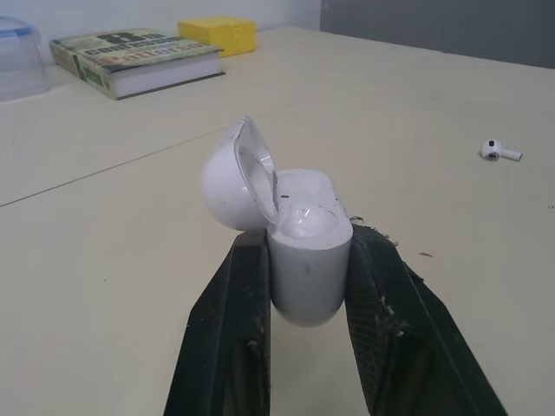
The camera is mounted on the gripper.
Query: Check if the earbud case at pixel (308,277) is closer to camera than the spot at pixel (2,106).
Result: yes
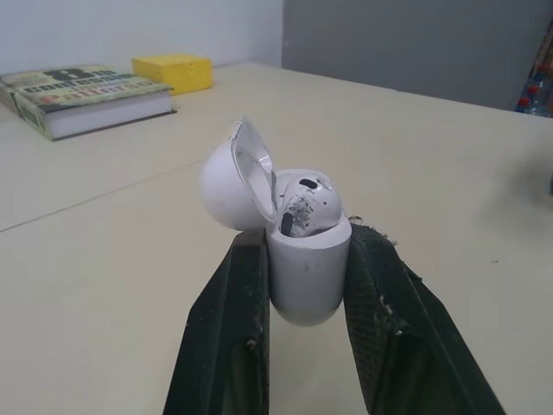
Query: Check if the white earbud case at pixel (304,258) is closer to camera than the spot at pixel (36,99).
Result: yes
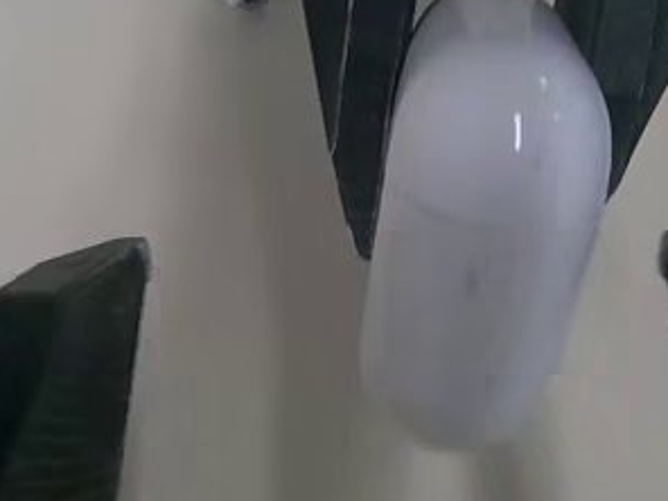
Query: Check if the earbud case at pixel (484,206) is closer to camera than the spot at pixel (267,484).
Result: yes
